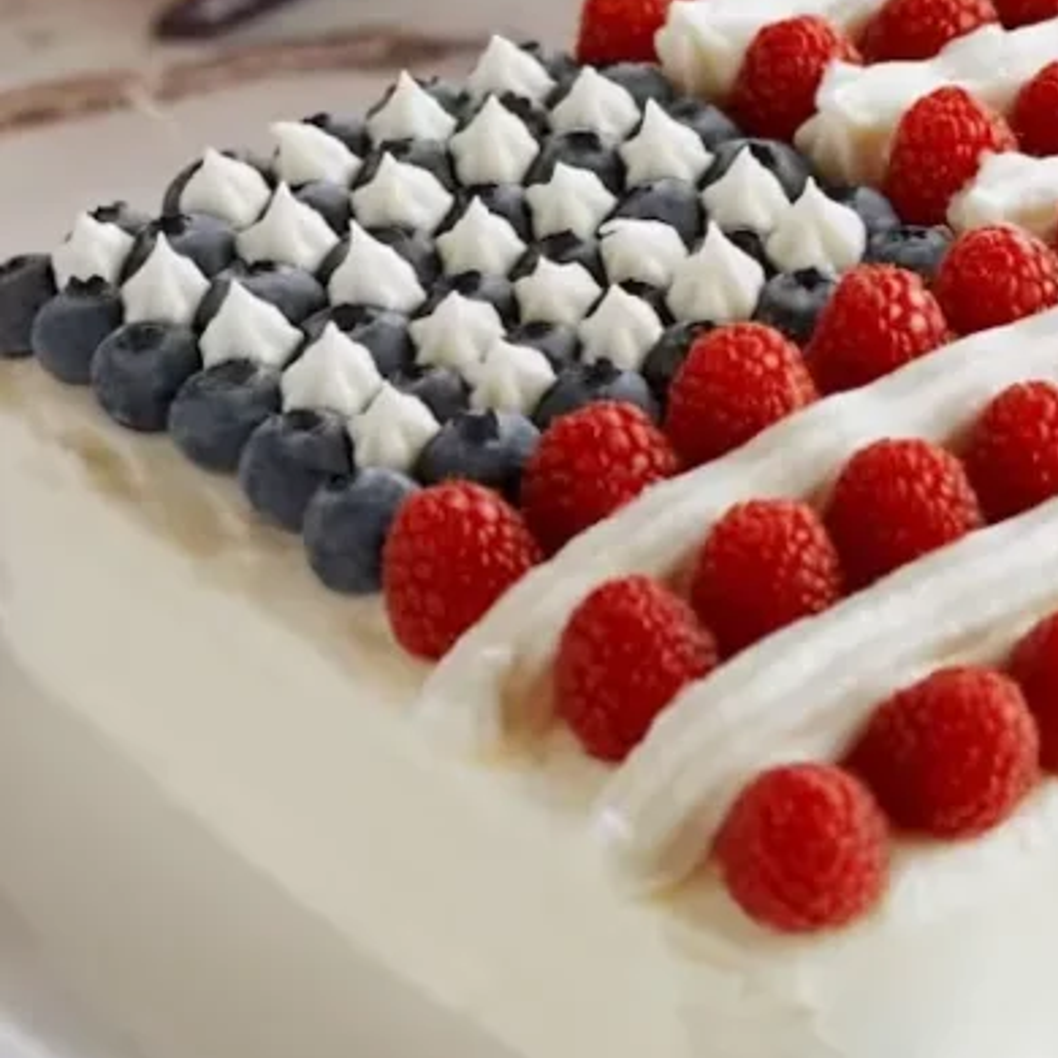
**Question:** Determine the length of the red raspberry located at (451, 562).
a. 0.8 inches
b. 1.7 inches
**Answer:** a

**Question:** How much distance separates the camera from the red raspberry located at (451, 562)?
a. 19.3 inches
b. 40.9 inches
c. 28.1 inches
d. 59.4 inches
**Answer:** c

